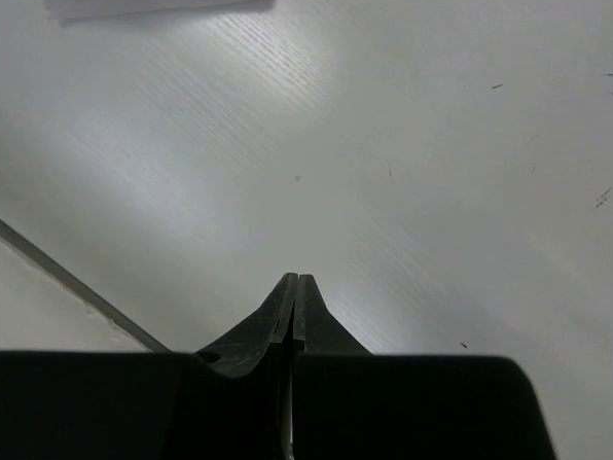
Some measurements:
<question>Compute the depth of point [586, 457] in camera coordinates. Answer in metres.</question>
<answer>Looks like 0.348 metres.</answer>
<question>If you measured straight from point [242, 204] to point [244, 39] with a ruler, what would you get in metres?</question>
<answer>Just about 0.123 metres.</answer>
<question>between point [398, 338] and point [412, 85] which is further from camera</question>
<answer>Farther: point [398, 338]</answer>
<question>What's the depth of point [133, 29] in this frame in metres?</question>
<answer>That's 0.304 metres.</answer>
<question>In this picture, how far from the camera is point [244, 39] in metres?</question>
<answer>About 0.297 metres from the camera.</answer>
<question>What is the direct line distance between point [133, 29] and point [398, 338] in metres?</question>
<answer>0.322 metres or so.</answer>
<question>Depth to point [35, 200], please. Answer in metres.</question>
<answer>I'd say 0.346 metres.</answer>
